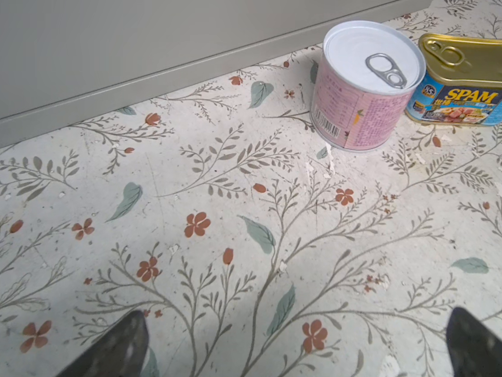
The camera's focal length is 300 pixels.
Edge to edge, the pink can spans 6.9 centimeters.
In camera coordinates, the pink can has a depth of 20.0 centimeters.
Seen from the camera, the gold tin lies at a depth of 23.5 centimeters.
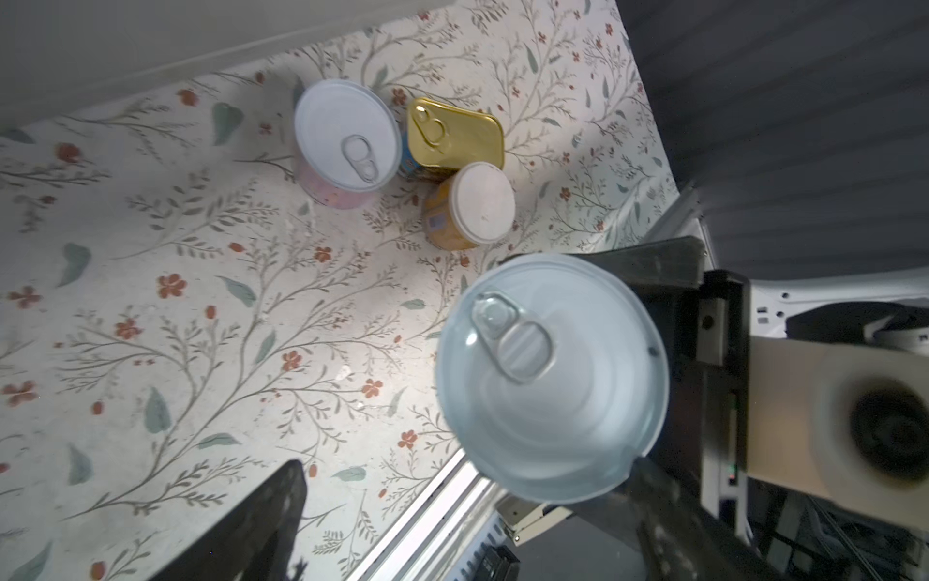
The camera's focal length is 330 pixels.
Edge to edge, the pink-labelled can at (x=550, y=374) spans 7.4 centimeters.
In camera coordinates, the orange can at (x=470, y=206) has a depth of 27.5 centimeters.
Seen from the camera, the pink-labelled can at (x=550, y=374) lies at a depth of 11.1 centimeters.
